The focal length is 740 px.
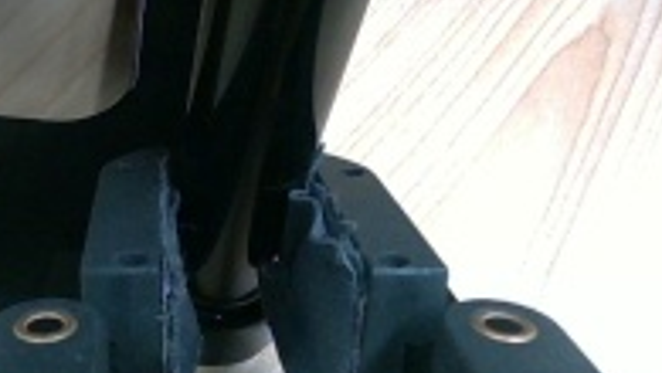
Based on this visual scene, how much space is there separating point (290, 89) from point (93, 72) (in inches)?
3.25

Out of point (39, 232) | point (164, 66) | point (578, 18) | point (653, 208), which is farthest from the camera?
point (578, 18)

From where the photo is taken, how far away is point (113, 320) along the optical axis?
0.07m

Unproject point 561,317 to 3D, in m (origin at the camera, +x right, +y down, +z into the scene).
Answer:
(0.040, 0.024, 0.140)

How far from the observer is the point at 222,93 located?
82 millimetres

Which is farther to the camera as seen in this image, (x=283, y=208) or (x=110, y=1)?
(x=110, y=1)

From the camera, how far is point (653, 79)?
18.9 cm

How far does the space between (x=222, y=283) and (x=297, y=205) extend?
0.02 m

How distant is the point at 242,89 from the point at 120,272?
0.02 meters

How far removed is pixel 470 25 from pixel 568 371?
0.417ft

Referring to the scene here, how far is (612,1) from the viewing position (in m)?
0.20

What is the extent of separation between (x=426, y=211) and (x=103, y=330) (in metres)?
0.09

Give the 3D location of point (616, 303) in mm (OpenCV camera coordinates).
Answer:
(51, 22, 146)

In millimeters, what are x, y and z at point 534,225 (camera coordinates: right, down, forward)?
(38, 8, 152)

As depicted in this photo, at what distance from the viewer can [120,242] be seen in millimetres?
79

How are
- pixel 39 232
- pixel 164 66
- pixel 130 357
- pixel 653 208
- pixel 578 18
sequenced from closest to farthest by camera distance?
pixel 130 357
pixel 39 232
pixel 164 66
pixel 653 208
pixel 578 18

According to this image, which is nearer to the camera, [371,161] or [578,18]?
[371,161]

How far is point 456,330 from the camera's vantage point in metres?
0.08

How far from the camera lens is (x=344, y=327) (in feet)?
0.27

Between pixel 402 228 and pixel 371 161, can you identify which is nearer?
pixel 402 228

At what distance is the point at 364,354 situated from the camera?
82 mm

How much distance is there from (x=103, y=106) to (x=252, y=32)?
0.250 feet

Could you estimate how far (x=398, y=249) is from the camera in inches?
3.32
